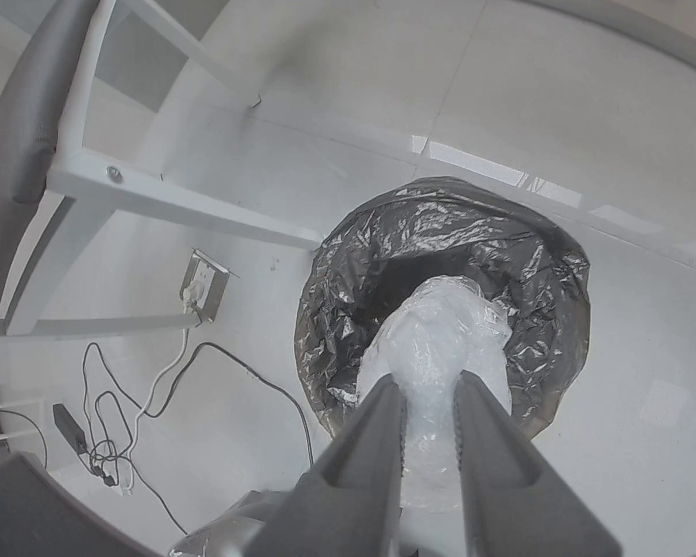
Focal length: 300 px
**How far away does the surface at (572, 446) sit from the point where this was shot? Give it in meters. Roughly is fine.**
That's 0.39m.

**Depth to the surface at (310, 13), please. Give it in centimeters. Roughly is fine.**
I'd say 57cm.

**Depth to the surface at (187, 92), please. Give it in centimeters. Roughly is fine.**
Around 71cm.

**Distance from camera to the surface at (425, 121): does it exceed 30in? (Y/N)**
N.

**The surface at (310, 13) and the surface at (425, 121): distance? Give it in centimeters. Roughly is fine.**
Straight line: 46cm.

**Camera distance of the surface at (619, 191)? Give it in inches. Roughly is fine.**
Close to 14in.

